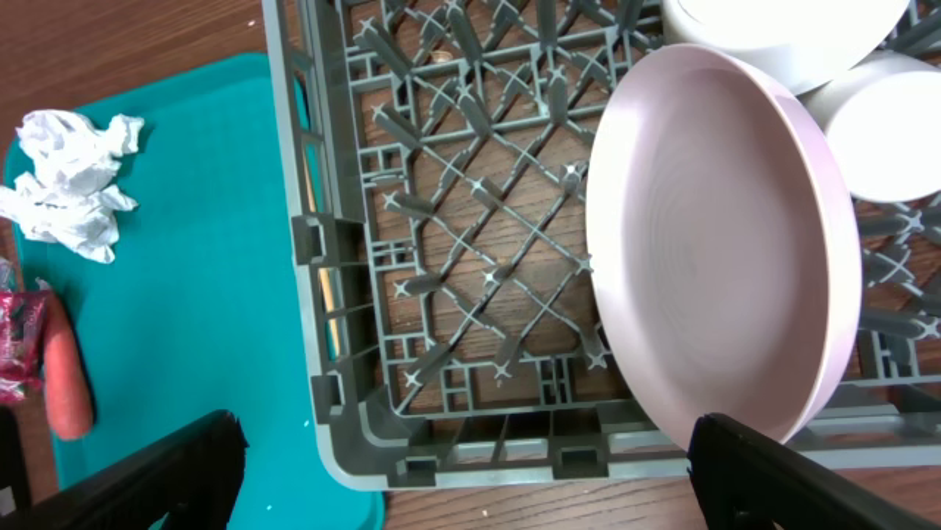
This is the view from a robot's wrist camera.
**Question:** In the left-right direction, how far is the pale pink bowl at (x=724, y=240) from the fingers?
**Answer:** right: 117 millimetres

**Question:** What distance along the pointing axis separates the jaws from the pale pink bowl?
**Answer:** 131 millimetres

